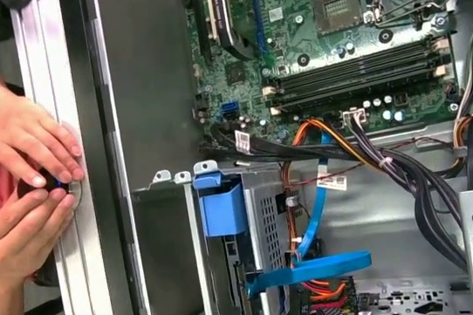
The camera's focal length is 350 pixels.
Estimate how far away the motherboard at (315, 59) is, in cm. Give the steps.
Actual span ≈ 24.9 cm
Edges: (193, 59), (452, 59)
Span in the image = 452 - 193 = 259 px
Distance from the camera = focal length × actual span / span in the image = 350 × 24.9 / 259 = 33.6 cm
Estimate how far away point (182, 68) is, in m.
0.356
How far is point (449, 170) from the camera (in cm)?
26.3
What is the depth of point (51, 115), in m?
0.482
